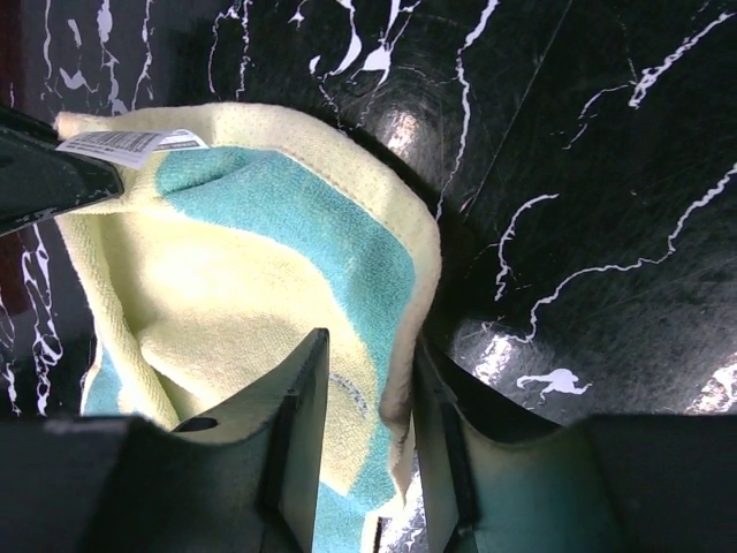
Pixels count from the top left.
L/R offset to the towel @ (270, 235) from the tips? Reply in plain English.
To be in line with the towel @ (270, 235), the fingertips should slide 38mm to the left.
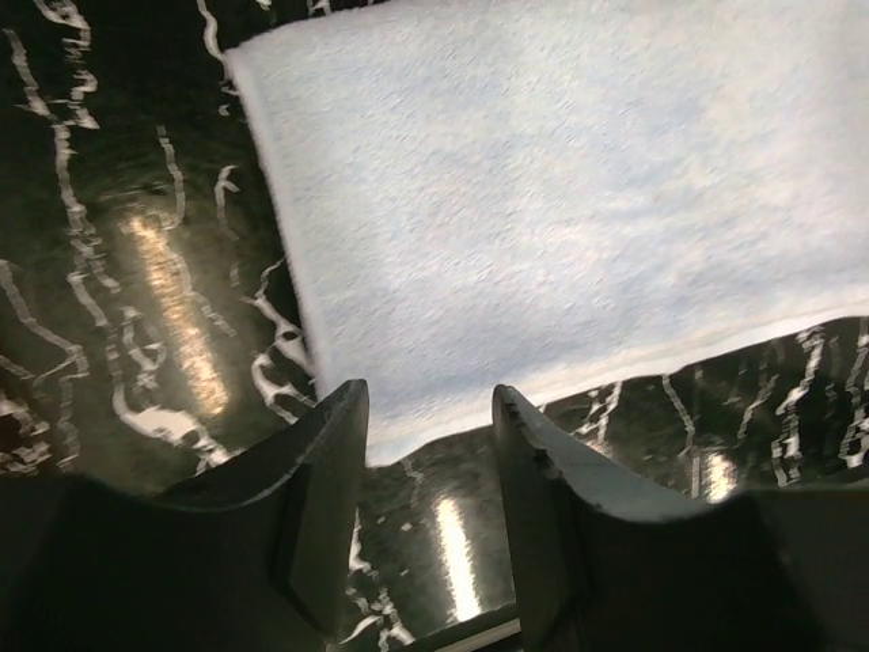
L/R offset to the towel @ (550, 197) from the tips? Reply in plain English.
To be in line with the towel @ (550, 197), the fingertips should slide 50mm to the right.
